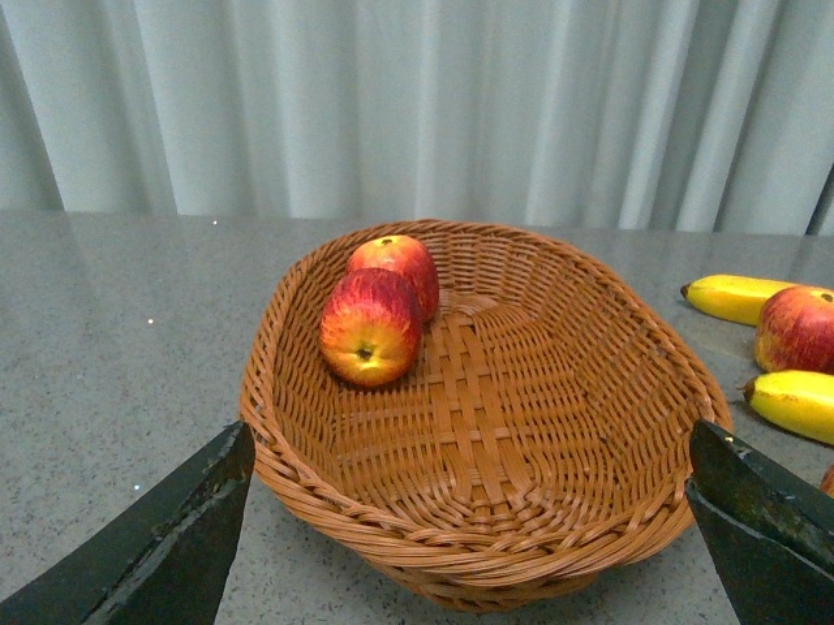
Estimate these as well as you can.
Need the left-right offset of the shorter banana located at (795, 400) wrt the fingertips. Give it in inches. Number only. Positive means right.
+8.9

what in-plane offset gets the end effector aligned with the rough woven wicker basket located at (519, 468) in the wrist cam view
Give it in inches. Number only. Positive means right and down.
+1.8, +5.5

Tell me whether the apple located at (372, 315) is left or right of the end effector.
left

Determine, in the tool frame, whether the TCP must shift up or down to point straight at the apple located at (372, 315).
down

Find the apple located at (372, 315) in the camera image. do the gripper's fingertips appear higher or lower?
lower

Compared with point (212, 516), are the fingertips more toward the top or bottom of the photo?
top

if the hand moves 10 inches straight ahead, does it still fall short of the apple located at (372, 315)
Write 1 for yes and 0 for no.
0

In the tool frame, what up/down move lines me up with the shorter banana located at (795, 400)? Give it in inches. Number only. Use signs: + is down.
+5.2

